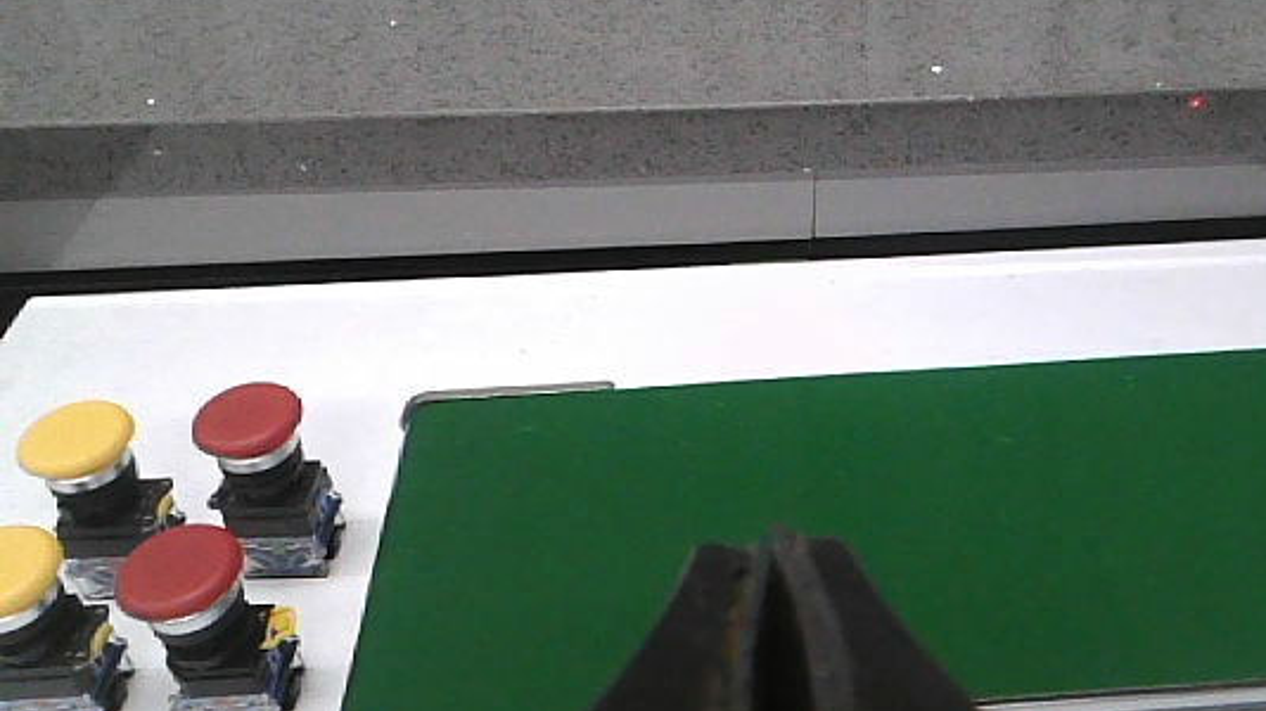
Jaw opening for the red button at (250, 420)?
a. 0.036 m
b. 0.023 m
Answer: a
